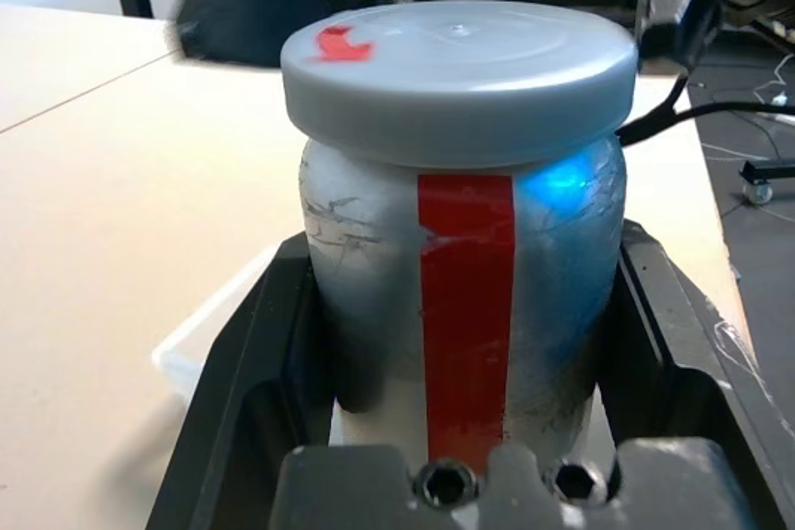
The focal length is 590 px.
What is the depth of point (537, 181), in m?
0.078
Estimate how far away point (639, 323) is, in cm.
8.9
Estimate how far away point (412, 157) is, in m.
0.075
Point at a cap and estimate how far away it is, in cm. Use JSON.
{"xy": [425, 84], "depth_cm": 7.2}
